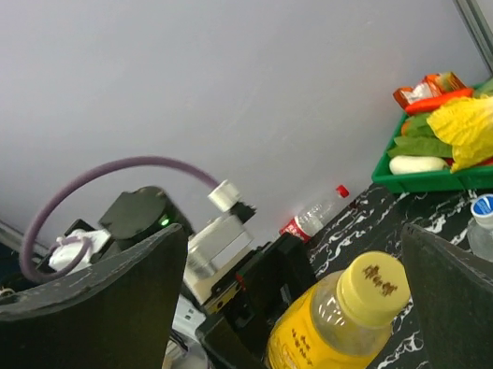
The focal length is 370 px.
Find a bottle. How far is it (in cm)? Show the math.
Position in the image: (332, 332)
Endpoints: (307, 289), (374, 356)
Apparent size = √((374 - 307)² + (356 - 289)²) = 95 px
Actual size ≈ 5.5 cm
Distance from the camera = focal length · actual size / apparent size = 370 · 5.5 / 95 = 21.4 cm
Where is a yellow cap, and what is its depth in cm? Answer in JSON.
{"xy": [372, 290], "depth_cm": 18.8}
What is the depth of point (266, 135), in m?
0.807
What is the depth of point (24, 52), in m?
0.646
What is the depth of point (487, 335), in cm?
8.1
